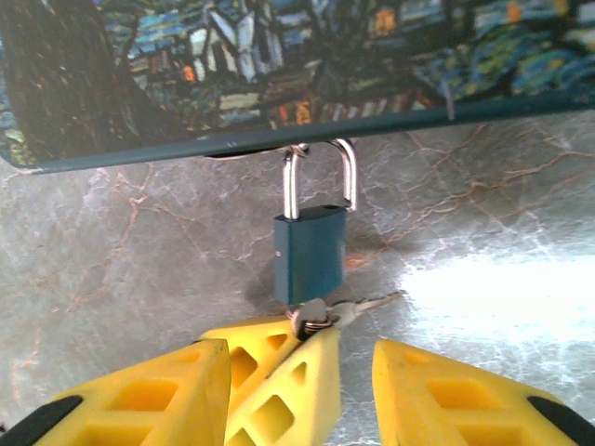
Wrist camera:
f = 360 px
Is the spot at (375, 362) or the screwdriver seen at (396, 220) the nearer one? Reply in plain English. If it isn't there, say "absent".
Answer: absent
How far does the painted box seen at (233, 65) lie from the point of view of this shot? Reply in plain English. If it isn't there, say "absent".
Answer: 6.4 cm or so.
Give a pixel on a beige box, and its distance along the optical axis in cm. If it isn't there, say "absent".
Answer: absent
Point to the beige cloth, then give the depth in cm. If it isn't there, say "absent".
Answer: absent
